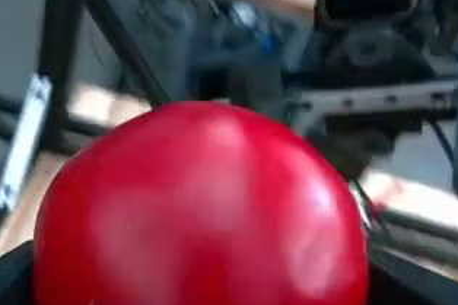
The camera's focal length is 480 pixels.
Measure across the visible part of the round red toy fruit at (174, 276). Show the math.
Actual span ≈ 5.9 cm
Opposite edges: (34, 276), (366, 276)
Apparent span = 366 - 34 = 332 px
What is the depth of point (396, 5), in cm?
22.8
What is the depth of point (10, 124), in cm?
62.2
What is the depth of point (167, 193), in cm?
7.6
